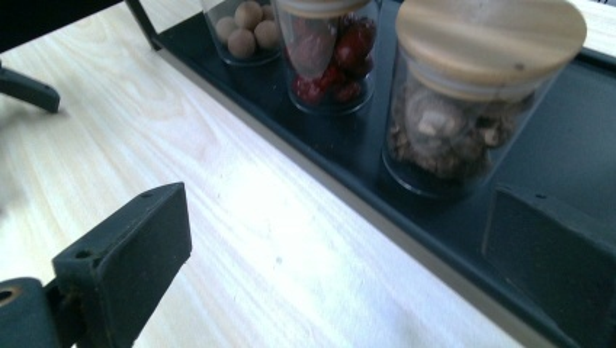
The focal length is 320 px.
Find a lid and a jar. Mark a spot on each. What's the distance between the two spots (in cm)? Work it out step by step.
Lid: pixel (485, 47), depth: about 11.1 cm
Jar: pixel (327, 28), depth: about 16.5 cm
Gap in the image plane: about 6.1 cm
Depth gap = 16.5 - 11.1 = 5.4 cm
Distance = sqrt(gap in the image plane^2 + depth gap^2) = sqrt(6.1^2 + 5.4^2) = 8.1 cm
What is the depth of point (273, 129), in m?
0.205
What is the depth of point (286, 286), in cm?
16.0
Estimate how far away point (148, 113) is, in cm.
24.7
